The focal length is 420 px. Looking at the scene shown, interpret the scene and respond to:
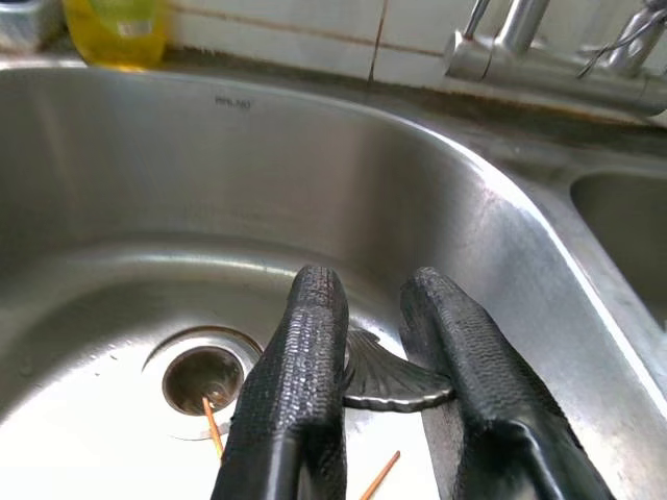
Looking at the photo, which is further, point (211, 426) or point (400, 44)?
point (400, 44)

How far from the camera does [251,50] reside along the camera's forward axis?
1.256ft

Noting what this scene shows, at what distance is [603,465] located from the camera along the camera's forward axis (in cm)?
19.4

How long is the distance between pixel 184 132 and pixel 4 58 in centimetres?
13.0

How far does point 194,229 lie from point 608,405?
366 millimetres

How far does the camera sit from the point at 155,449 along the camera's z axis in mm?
316

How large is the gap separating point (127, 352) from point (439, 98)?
14.37 inches

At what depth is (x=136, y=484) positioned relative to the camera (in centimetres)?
29.6

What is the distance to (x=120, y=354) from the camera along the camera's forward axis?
36.9 cm

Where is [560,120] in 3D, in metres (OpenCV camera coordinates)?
(0.215, -0.119, 0.400)

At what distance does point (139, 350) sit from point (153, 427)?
7.5cm

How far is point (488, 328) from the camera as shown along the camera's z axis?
0.231ft

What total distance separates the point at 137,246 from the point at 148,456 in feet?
0.653

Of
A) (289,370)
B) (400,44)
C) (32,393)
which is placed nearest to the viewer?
(289,370)

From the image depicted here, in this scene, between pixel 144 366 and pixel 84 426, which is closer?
pixel 84 426

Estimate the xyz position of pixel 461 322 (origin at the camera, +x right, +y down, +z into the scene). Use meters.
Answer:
(0.022, 0.013, 0.072)

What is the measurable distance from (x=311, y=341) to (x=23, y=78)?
0.355m

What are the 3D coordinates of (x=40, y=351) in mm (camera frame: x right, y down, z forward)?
(-248, 90, 353)

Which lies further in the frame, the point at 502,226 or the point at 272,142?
the point at 272,142

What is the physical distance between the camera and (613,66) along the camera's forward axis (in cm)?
29.3

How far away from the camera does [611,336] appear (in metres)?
0.203

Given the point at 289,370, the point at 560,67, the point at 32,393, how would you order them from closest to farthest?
the point at 289,370 < the point at 560,67 < the point at 32,393

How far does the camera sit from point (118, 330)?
383 millimetres
